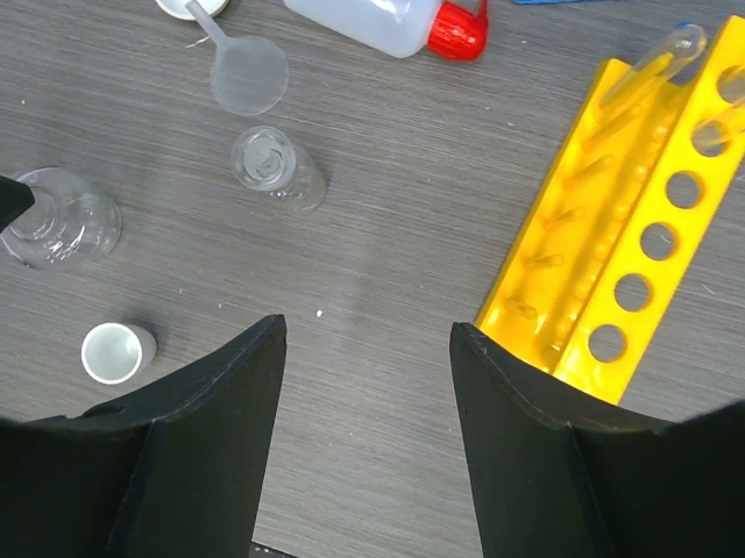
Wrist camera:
Which sideways nudge to the red-capped bottle at (390, 18) is the risky one with the funnel at (247, 72) nearby, right or left from the camera's view? Left
Would it be wrong to deny that the red-capped bottle at (390, 18) is to the left of the funnel at (247, 72), from the camera's perspective? No
Would the horizontal pixel coordinate of the centre be larger than that of the yellow holed rack at (629, 256)? No
I want a half-size crop that includes the part of the yellow holed rack at (629, 256). Which half do I discard, left or right? Left
